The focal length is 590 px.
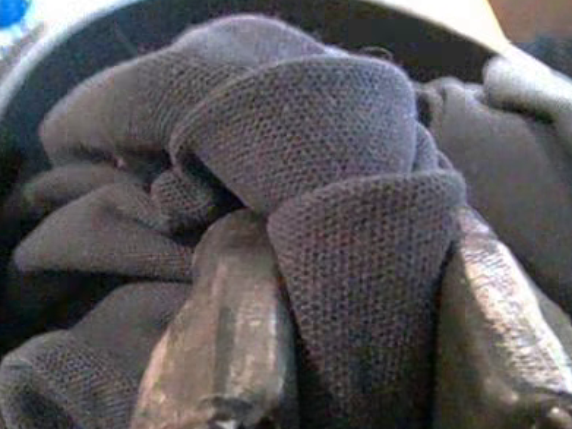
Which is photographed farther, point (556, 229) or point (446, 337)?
point (556, 229)

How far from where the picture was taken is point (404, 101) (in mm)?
77

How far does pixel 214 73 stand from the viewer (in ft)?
0.29

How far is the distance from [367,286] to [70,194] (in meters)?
0.09

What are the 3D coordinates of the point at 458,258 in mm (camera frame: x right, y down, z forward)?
(20, 5, 70)

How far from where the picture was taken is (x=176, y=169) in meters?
0.09

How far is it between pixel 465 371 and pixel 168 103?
5.9cm

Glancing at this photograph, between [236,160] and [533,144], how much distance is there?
7.3 centimetres

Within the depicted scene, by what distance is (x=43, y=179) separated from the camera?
0.458 feet

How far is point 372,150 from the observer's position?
0.237 ft

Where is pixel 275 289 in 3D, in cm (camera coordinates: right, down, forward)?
(-0.1, 0.8, 6.4)

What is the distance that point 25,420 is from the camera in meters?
0.09

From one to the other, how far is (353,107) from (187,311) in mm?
31

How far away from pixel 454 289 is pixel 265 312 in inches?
0.87

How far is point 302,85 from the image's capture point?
7.2 cm

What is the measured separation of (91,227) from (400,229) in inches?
2.60

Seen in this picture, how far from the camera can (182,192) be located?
3.67 inches

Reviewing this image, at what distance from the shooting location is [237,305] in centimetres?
6.2

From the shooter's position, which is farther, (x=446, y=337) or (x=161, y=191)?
(x=161, y=191)

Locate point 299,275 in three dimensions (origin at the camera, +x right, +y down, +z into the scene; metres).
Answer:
(0.001, 0.007, 0.066)

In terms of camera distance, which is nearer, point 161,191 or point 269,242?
point 269,242
